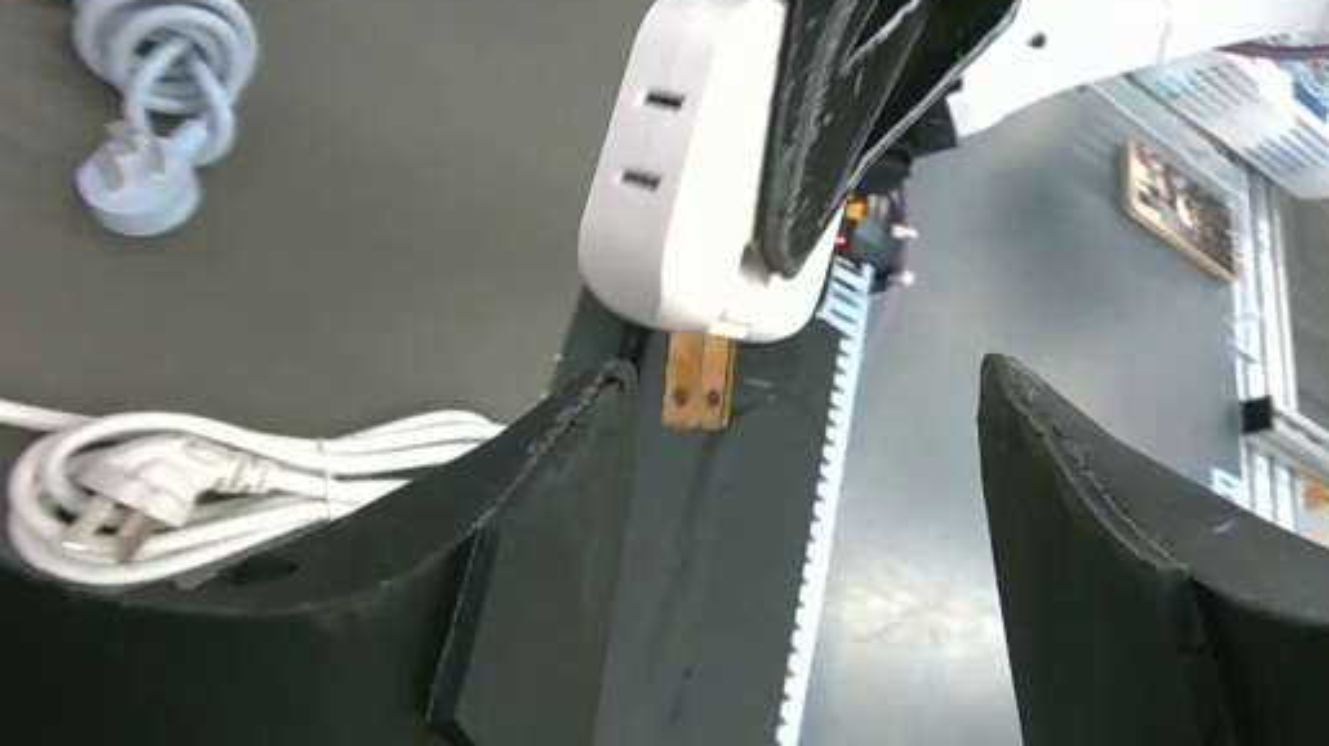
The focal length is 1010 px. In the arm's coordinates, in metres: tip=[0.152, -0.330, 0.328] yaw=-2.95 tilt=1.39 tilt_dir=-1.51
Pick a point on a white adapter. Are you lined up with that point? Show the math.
White adapter: at (667, 251)
Going straight down, the gripper lands at: (338, 614)
Offset right in the picture ≈ -0.021 m, after correcting for the viewing angle (in raw pixels, the point is right of the landing spot)
Offset up in the picture ≈ 0.018 m
Picture right, in the arm's axes = (cos(yaw), sin(yaw)) = (cos(-2.95), sin(-2.95)) = (-0.982, -0.190)
Picture up, in the arm's axes = (-sin(yaw), cos(yaw)) = (0.190, -0.982)
Move = offset right × picture right + offset up × picture up = -0.021 × (-0.982, -0.190) + 0.018 × (0.190, -0.982) = (0.024, -0.014) m
Target = tip + move = (0.152, -0.330) + (0.024, -0.014) = (0.176, -0.344) m
Length of the move = √(0.024² + (-0.014)²) = 0.028 m
Lined up (within 0.02 m)? 0.028 ≥ 0.02, so no
